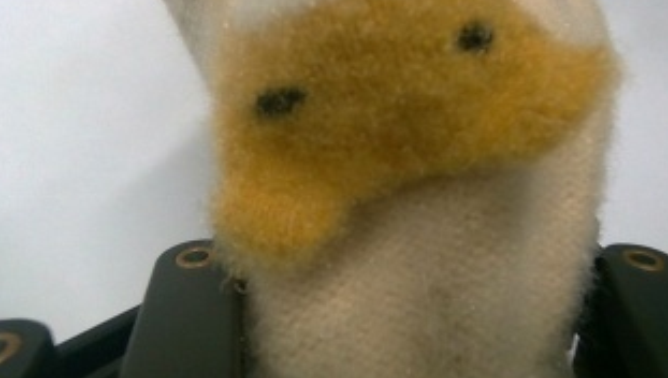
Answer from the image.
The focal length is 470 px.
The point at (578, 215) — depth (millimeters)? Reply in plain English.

67 millimetres from the camera.

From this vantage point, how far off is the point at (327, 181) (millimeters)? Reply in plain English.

That's 63 millimetres.

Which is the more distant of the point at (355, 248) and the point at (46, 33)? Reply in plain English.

The point at (46, 33), I'd say.

